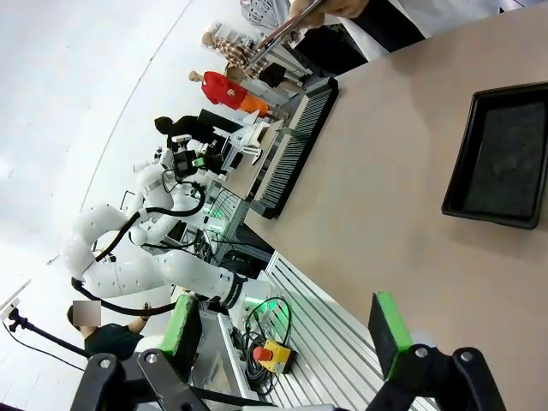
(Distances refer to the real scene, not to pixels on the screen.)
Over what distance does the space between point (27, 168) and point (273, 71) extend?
14.304 feet

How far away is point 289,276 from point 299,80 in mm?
4226

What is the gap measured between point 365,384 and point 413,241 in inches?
13.18

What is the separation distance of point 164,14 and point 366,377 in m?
5.184

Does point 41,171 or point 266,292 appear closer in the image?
point 266,292

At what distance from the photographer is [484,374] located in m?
0.071

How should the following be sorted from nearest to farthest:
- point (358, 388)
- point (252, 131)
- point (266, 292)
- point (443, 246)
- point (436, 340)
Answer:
point (436, 340) < point (443, 246) < point (358, 388) < point (266, 292) < point (252, 131)

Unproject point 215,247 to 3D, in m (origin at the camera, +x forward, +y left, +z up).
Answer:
(2.120, 0.416, -0.245)

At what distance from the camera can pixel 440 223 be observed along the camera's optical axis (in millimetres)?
383

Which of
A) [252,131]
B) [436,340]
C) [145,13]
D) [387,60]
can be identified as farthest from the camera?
[145,13]

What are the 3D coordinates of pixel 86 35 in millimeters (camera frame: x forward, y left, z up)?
(3678, 2989, 2804)

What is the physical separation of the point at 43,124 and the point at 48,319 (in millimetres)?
3164

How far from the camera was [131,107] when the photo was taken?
4338 mm

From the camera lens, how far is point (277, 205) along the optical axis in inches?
35.43

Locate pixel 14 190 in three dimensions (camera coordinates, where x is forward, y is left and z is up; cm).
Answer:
(404.2, 458.2, 37.8)

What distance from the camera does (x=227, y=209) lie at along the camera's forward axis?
2337mm

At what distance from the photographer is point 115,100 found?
4.232 metres

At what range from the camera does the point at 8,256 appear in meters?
3.214

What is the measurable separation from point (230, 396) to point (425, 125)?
713 mm

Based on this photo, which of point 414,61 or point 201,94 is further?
point 201,94

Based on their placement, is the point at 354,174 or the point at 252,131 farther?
the point at 252,131

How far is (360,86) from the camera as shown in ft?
2.558

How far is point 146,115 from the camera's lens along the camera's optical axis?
4.455 m
